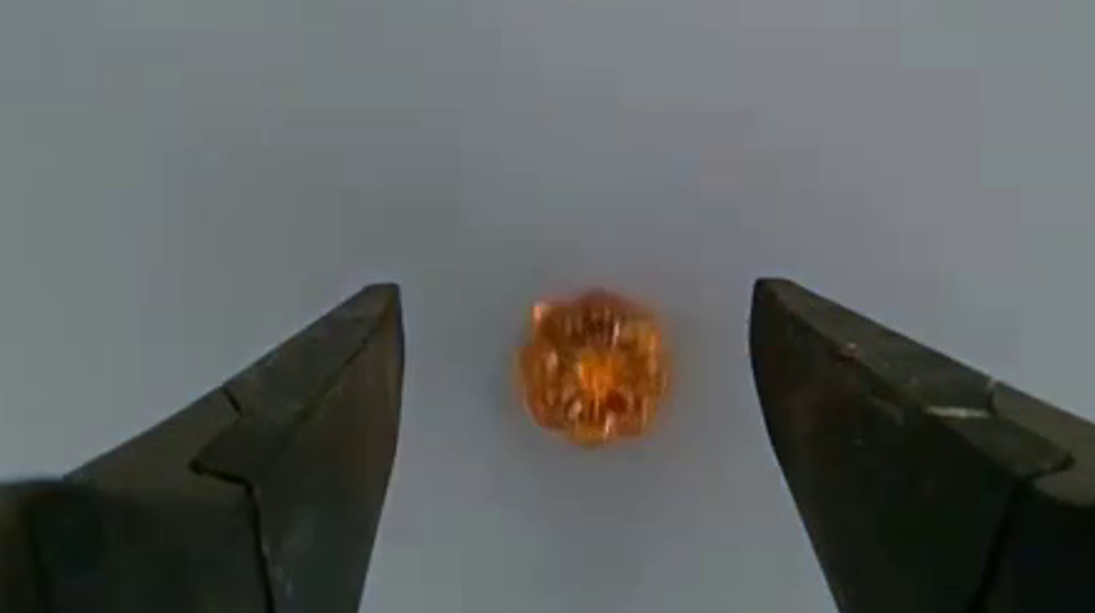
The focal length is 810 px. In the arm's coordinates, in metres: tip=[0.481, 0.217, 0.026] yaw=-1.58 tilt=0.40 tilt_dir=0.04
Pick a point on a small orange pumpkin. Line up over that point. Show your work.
Small orange pumpkin: pixel (592, 367)
Where the gripper would land: (569, 320)
Offset right in the image ≈ 0.003 m
Offset up in the image ≈ -0.007 m
Image right, in the arm's axes = (cos(yaw), sin(yaw)) = (cos(-1.58), sin(-1.58)) = (-0.009, -1.000)
Image up, in the arm's axes = (-sin(yaw), cos(yaw)) = (1.000, -0.009)
Move = offset right · image right + offset up · image up = 0.003 · (-0.009, -1.000) + (-0.007) · (1.000, -0.009) = (-0.007, -0.003) m
Goal = tip + move = (0.481, 0.217) + (-0.007, -0.003) = (0.474, 0.214) m
Distance to move = √((-0.007)² + (-0.003)²) = 0.008 m
Lined up to begin with (within 0.02 m)? 0.008 < 0.02, so yes
